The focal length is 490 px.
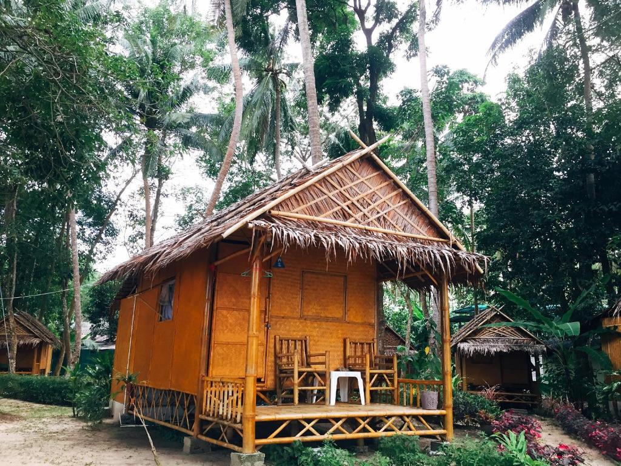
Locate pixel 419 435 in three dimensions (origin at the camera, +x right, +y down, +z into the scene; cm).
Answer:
(140, 260, 632)

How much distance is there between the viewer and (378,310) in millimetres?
7941

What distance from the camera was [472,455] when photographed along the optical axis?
16.9 feet

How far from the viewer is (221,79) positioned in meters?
17.1

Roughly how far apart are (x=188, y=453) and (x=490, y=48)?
15077 millimetres

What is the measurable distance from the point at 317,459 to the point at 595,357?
23.7ft

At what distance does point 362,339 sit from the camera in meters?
7.65

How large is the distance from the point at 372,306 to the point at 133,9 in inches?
606

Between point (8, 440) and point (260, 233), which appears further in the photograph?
point (8, 440)

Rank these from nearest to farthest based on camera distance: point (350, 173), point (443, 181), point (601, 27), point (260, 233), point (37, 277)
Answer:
point (260, 233), point (350, 173), point (601, 27), point (443, 181), point (37, 277)

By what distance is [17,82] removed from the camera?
19.2 ft

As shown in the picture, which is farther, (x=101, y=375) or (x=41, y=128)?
(x=101, y=375)

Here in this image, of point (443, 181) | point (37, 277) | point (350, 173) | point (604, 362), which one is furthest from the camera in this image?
point (37, 277)

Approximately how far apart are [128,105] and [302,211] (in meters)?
4.13

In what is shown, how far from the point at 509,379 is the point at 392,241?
9778mm

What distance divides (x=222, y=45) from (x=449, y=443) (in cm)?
1540

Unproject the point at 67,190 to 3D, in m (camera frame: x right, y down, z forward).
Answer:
(-3.29, -0.57, 6.65)

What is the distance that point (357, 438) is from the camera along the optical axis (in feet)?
21.4

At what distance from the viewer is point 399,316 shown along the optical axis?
23.6m

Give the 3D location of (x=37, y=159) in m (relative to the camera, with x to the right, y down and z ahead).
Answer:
(-3.58, -0.96, 6.47)

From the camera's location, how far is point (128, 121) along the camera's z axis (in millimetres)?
6438

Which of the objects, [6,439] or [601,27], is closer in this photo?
[6,439]

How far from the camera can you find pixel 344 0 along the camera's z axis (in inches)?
580
